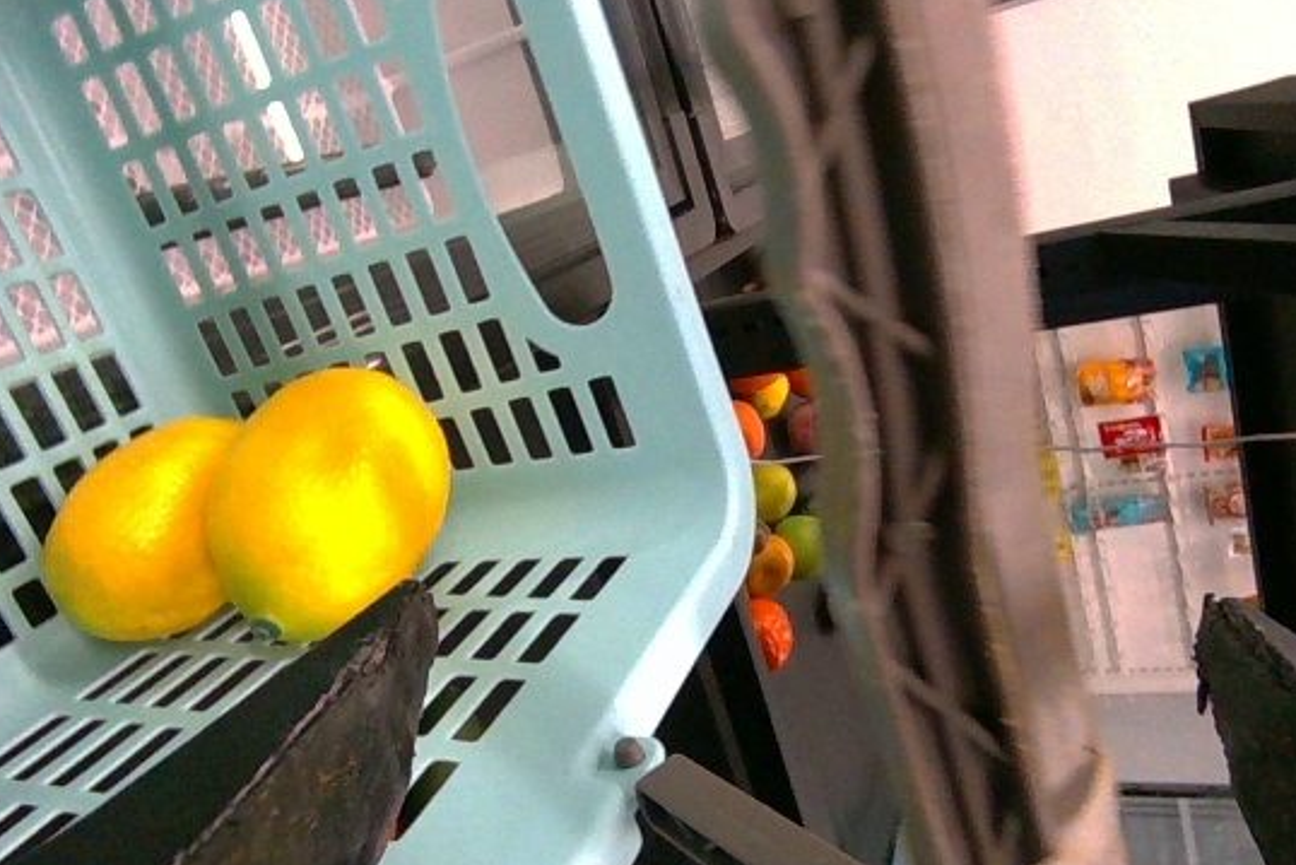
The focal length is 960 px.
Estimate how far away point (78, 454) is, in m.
0.30
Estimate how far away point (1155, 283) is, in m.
0.64
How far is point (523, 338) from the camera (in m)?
0.30
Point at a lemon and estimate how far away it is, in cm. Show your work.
Pixel: (131, 572)
Edge pixels: (127, 638), (147, 432)
Size in the image = √((147 − 127)² + (638 − 432)²) = 207 px
True size ≈ 6.2 cm
Depth = focal length × true size / size in the image = 960 × 6.2 / 207 = 28.8 cm
